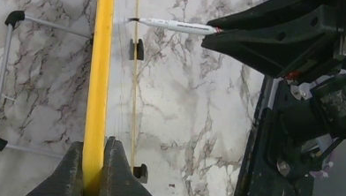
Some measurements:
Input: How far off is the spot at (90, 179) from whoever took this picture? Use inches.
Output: 4.2 inches
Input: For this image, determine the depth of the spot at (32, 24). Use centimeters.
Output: 40.8 centimeters
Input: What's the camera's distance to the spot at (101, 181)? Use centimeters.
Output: 10.4 centimeters
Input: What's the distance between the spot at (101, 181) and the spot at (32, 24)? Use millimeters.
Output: 349 millimeters
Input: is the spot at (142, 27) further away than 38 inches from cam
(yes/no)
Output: No
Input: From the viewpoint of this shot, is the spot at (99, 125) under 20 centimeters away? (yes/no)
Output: Yes
